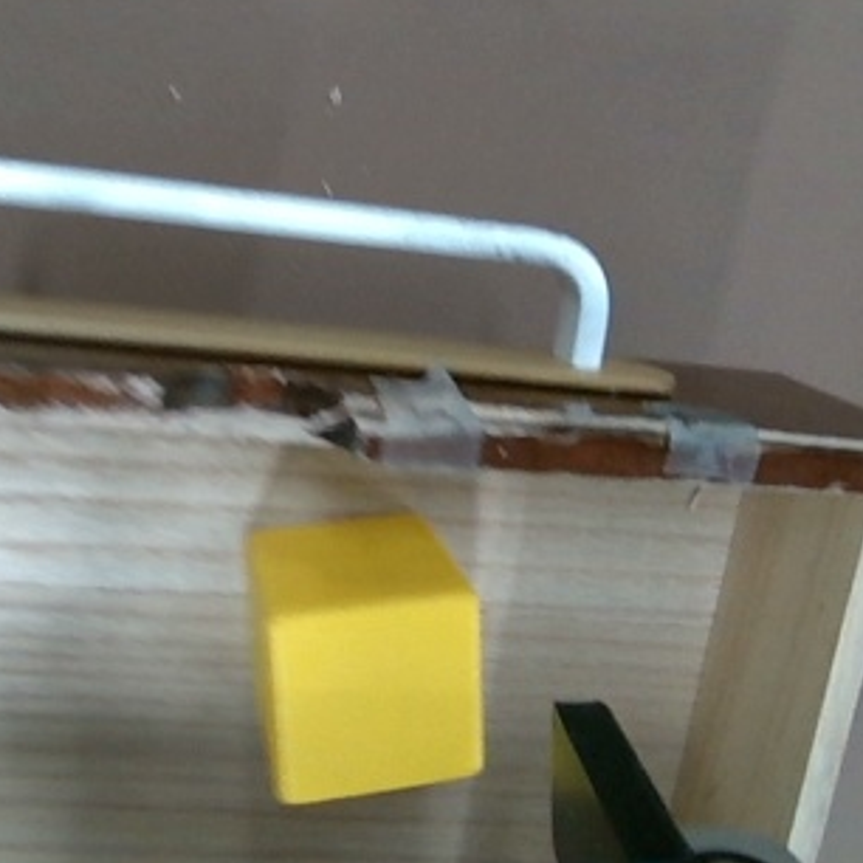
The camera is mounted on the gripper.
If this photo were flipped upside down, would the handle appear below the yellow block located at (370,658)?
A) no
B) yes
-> B) yes
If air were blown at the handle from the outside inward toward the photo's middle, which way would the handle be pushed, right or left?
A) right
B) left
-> A) right
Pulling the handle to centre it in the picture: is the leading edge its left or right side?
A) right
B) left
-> A) right
